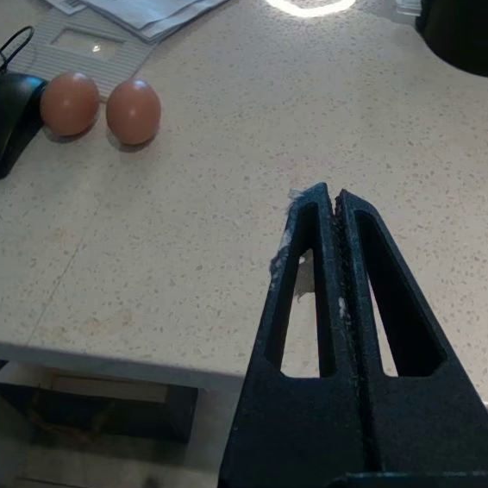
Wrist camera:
What are the coordinates, in m, of the egg in a camera-centered frame with axes x forward, y left, z up?
[0.447, 0.119, 0.095]
